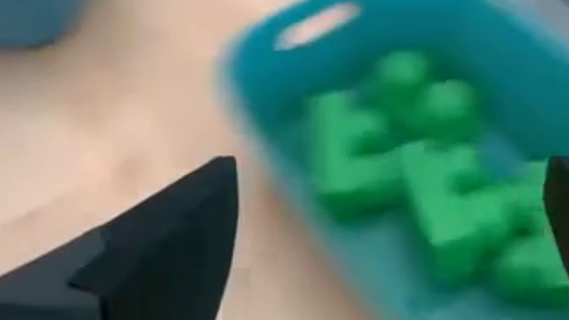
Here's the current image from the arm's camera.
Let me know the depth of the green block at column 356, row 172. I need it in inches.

10.8 inches

